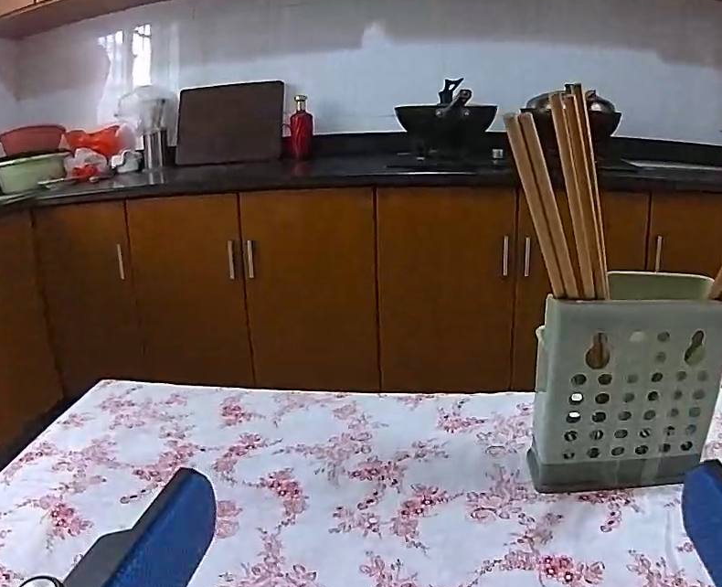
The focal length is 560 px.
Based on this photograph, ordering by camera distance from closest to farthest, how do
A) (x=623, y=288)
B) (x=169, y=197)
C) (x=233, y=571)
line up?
(x=233, y=571)
(x=623, y=288)
(x=169, y=197)

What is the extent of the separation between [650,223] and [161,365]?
4.984 ft

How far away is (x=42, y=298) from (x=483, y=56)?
1.737 meters

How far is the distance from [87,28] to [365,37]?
1223mm

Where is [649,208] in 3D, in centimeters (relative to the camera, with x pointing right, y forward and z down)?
(78.0, 138.6, -24.1)

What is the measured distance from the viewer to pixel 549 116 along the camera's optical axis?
5.155 ft

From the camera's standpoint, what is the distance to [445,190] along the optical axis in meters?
1.451

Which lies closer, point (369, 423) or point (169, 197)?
point (369, 423)

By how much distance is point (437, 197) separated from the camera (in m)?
1.459

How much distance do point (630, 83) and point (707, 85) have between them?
1.089 ft

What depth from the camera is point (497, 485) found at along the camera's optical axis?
37.3 cm

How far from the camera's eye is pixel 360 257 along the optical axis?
152.9cm

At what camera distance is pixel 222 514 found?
355mm

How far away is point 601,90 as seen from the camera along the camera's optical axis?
183.0cm

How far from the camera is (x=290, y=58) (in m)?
1.955

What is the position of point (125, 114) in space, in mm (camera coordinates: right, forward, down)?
(-936, 1992, -687)

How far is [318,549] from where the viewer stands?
0.320 metres

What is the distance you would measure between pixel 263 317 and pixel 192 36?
1.192 meters

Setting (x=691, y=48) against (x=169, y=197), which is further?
(x=691, y=48)

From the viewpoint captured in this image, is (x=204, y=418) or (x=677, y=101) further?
(x=677, y=101)

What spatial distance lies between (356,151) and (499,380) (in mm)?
954

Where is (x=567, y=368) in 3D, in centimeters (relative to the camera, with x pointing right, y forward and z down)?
(12.7, 33.1, 4.7)

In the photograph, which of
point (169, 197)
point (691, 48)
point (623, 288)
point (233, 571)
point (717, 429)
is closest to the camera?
point (233, 571)
